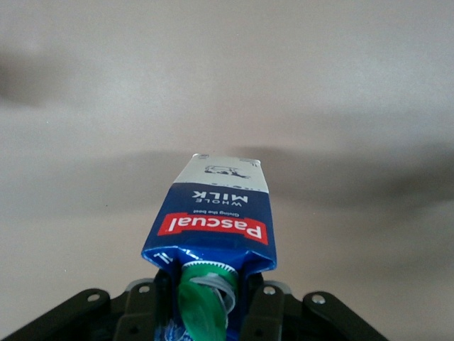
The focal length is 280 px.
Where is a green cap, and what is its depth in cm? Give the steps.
Pixel: (202, 310)
Opposite edges: (178, 297), (225, 307)
Size in the image = sqrt((225 - 178)**2 + (307 - 297)**2) = 48 px
True size ~ 2.2 cm
Distance = focal length * true size / size in the image = 280 * 2.2 / 48 = 12.8 cm
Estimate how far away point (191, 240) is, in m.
0.130
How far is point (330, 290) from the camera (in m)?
0.501
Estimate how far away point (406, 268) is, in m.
0.490
